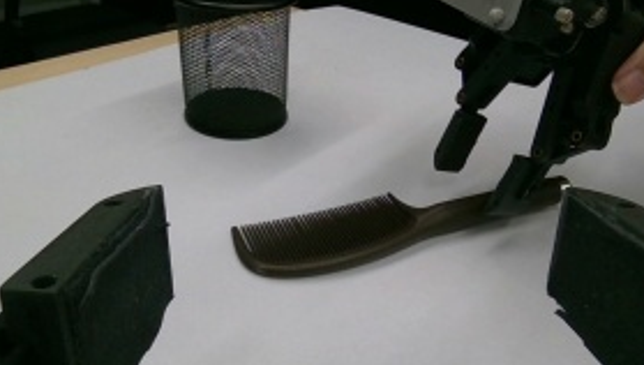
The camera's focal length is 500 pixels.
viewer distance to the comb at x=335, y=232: 28.9 cm
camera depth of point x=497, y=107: 48.2 cm
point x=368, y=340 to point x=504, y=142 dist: 25.4 cm
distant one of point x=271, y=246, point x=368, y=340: point x=271, y=246
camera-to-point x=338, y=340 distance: 22.8 cm
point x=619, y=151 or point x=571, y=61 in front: point x=571, y=61
